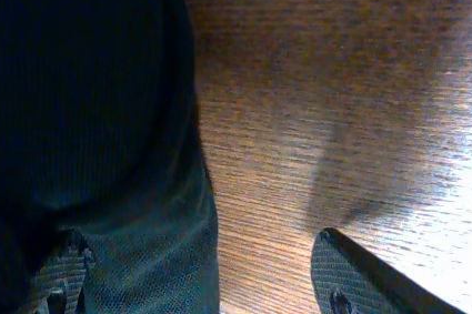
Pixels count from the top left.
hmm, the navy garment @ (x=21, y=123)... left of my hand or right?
left

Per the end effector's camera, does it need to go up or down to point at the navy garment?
up

